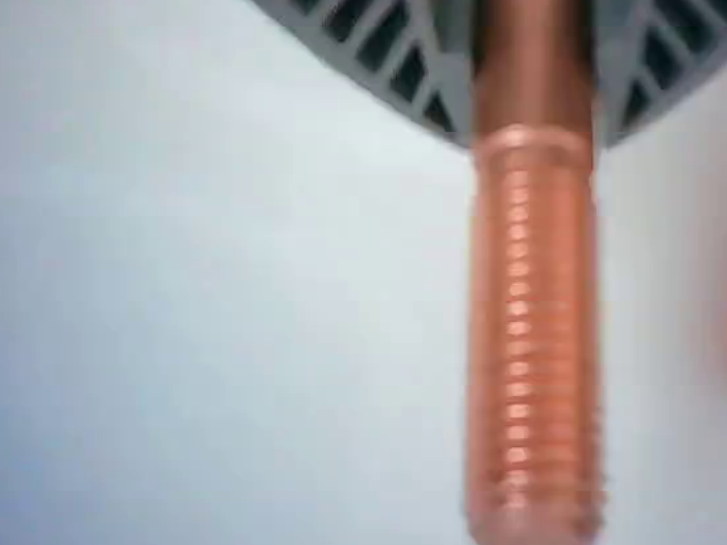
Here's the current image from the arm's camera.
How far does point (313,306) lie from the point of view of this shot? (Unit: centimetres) 16.4 centimetres.
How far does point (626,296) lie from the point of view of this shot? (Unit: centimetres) 16.3 centimetres.
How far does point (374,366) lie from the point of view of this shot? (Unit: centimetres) 17.4 centimetres.
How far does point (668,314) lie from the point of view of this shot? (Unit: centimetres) 16.6 centimetres.
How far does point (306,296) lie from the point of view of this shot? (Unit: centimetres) 16.3 centimetres.
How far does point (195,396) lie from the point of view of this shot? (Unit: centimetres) 18.1 centimetres.
